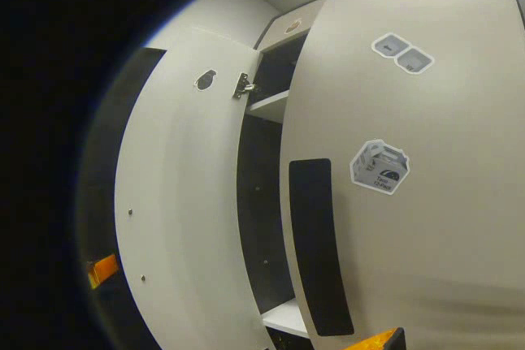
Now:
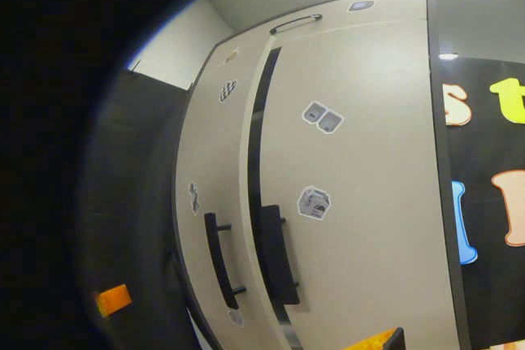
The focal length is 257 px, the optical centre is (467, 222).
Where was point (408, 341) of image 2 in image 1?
[482, 345]
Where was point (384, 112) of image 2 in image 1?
[482, 73]
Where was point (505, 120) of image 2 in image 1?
out of view
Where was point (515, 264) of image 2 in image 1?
out of view
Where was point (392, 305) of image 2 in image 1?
[472, 302]
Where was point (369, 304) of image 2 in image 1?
[445, 299]
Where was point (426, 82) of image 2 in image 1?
out of view
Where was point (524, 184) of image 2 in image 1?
out of view
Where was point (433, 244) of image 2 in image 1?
out of view
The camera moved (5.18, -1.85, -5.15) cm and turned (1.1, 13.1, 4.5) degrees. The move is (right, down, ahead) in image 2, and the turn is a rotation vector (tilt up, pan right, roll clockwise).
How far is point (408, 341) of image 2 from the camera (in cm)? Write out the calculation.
Same point in image 1: (482, 345)
Lens distortion: too large to triangulate
Depth by eye ≈ 32.6 cm
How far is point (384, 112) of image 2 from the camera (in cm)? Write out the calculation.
Same point in image 1: (482, 73)
Lens distortion: too large to triangulate
Depth by eye ≈ 28.8 cm
